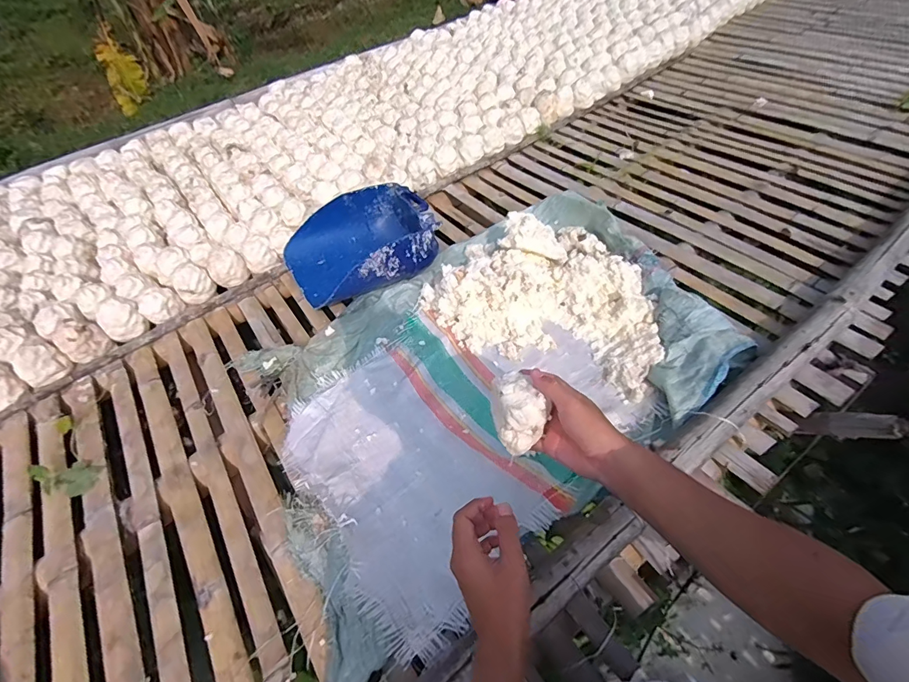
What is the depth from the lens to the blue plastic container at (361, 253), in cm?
105.4
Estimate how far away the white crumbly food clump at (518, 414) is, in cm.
53.8
